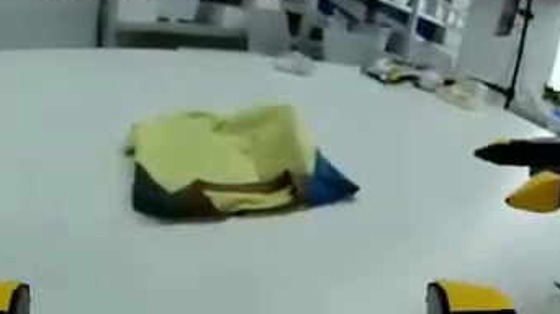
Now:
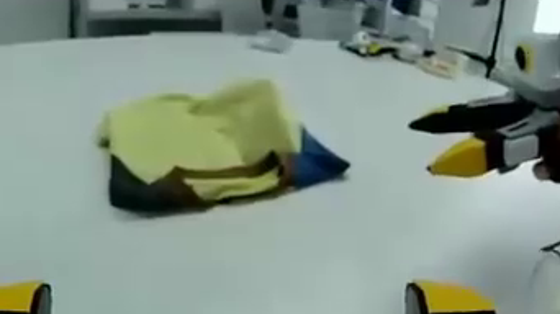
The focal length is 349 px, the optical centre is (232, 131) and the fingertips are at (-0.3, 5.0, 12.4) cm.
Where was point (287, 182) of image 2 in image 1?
[299, 200]
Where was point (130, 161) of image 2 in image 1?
[153, 170]
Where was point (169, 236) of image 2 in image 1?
[186, 243]
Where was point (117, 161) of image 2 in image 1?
[141, 168]
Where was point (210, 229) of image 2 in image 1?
[225, 239]
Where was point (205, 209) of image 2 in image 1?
[221, 220]
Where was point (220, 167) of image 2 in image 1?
[238, 182]
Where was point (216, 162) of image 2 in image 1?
[235, 177]
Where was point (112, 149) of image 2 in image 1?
[137, 158]
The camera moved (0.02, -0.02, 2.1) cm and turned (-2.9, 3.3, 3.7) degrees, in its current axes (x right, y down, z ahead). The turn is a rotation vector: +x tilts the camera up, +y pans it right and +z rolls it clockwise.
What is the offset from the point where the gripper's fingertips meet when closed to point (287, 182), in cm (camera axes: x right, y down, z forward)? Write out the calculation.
Match in image 1: (299, 200)
Lens distortion: small
With the camera's turn undone = (299, 200) rotated by (2.9, -3.3, -3.7) degrees = (282, 178)
Shift in x = 282 − 287 = -5 px, too small to triangulate
Estimated depth ≈ 36.5 cm
Right of the camera = (x − centre x) × depth / focal length = (287 − 232) × 36.5 / 349 = 5.8 cm
Down from the camera = (y − centre y) × depth / focal length = (182 − 131) × 36.5 / 349 = 5.3 cm
From the fingertips = (right, down, depth) − fingertips = (5.8, 5.3, 36.5) − (-0.3, 5.0, 12.4) = (6.1, 0.3, 24.1) cm
Between the fingers? no
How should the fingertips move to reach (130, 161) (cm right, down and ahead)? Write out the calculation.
Match in image 1: (153, 170)
Lens distortion: small
With the camera's turn undone = (153, 170) rotated by (2.9, -3.3, -3.7) degrees = (134, 158)
Shift in x = 134 − 130 = 4 px, too small to triangulate
Estimated depth ≈ 34.7 cm
Right of the camera ≈ -10.5 cm
Down from the camera ≈ 3.0 cm
From the fingertips = (right, down, depth) − fingertips = (-10.5, 3.0, 34.7) − (-0.3, 5.0, 12.4) = (-10.2, -2.0, 22.3) cm
Between the fingers? no
